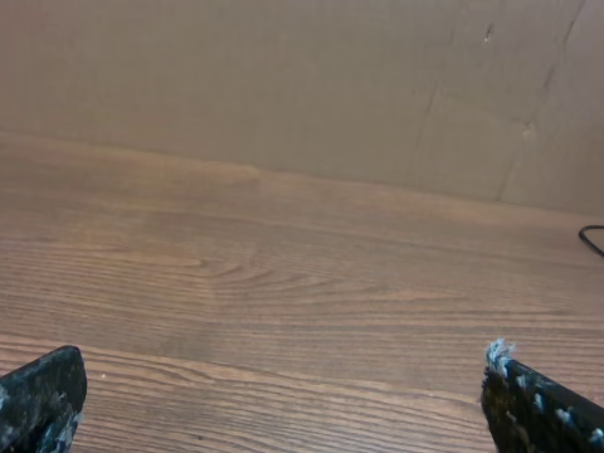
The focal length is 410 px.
- Estimate the real-world distance between point (256,320) and point (27,96). Report lengths in centimetres. Round it. Number only.
= 51
- Tell me the distance from the viewpoint to the plain brown wall at (263,76). Report lengths in centimetres. Round it. Number only.
= 56
- Quick one: point (256,320) nearer the lens than point (379,185)? Yes or no?
= Yes.
- Find the distance between point (432,360) and the camera. Report lengths in centimetres. Round it. Number only.
= 33
- Camera-wise, point (152,212) or point (27,96), which is closer?
= point (152,212)
- How far from the camera would you say point (161,399) is? Report lengths in centimetres. Round it. Number only.
= 27
